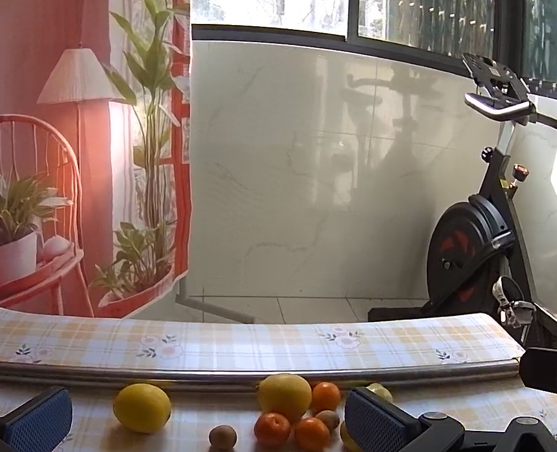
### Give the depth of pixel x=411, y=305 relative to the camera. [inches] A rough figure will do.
68 inches

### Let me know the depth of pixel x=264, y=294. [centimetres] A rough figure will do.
168 centimetres

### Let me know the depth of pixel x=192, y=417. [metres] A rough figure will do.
0.44 metres

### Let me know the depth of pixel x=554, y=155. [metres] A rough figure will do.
1.28 metres

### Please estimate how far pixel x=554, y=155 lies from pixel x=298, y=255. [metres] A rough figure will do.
1.06 metres

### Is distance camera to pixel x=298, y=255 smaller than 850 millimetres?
No

